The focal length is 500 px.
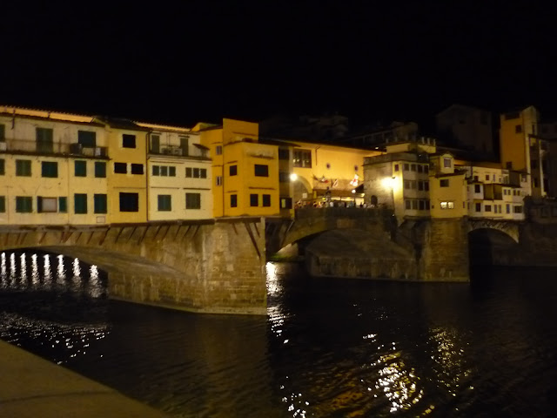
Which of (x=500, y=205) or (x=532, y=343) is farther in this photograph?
(x=500, y=205)

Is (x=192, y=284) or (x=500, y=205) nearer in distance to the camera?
(x=192, y=284)

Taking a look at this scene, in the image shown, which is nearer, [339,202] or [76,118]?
[76,118]

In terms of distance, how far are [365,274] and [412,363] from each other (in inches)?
1284

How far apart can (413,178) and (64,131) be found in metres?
34.8

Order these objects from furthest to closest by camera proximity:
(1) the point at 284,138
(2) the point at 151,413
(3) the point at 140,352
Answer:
(1) the point at 284,138 → (3) the point at 140,352 → (2) the point at 151,413

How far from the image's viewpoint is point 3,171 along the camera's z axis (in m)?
28.3

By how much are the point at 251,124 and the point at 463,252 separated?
26.7m

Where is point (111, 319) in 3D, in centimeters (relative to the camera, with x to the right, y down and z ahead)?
(-1109, 733, 3300)

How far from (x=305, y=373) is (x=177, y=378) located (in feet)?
18.3

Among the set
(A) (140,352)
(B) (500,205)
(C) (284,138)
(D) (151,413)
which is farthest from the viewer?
(B) (500,205)

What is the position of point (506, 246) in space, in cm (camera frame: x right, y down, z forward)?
(3122, 507, 6800)

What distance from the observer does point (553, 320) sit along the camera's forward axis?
33.2 m

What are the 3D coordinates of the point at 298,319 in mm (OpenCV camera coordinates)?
(1360, 7648, 34438)

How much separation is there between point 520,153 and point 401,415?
6171 cm

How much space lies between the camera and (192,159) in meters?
36.4

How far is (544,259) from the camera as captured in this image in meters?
64.5

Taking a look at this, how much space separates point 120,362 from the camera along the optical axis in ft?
75.9

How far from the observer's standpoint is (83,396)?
224 inches

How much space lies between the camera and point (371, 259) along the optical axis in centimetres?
5584

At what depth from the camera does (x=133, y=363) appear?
22.9 m

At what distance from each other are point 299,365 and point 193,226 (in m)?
13.8

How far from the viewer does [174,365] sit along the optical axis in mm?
22781
